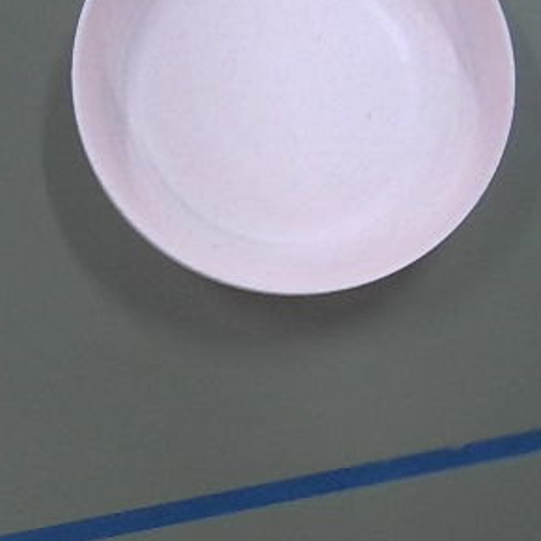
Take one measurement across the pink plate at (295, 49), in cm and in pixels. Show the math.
Physical span ≈ 19.6 cm
Edges: (73, 83), (513, 83)
Span in the image = 513 - 73 = 440 px
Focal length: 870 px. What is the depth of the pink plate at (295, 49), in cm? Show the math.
Distance from the camera = focal length × physical span / span in the image = 870 × 19.6 / 440 = 38.8 cm
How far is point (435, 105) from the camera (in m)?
0.40
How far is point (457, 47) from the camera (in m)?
0.40
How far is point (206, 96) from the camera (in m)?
0.39
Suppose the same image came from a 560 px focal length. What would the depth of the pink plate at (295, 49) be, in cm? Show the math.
Distance from the camera = focal length × physical span / span in the image = 560 × 19.6 / 440 = 24.9 cm
